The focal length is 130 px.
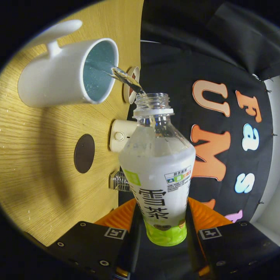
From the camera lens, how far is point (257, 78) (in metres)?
0.771

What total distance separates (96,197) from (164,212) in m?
0.324

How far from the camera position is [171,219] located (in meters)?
0.095

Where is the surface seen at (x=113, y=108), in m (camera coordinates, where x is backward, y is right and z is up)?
(-0.437, -0.099, 0.125)

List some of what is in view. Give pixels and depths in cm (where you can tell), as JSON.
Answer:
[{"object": "black cloth wall", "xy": [177, 70], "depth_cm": 72.0}, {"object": "light wooden table", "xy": [29, 163]}]

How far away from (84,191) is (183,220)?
0.823 feet

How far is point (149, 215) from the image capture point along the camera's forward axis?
0.101 metres

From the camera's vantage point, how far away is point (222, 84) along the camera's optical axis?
0.729 metres

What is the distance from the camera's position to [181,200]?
9.1cm

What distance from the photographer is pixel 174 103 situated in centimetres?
70.1

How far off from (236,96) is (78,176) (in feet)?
3.606

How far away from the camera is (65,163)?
202 millimetres

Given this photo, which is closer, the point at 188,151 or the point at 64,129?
the point at 188,151

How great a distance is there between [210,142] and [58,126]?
73.8cm

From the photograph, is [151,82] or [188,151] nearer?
[188,151]

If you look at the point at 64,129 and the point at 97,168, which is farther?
the point at 97,168

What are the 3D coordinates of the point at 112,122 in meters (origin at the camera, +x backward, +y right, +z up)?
(-0.451, -0.102, 0.071)

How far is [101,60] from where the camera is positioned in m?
0.100
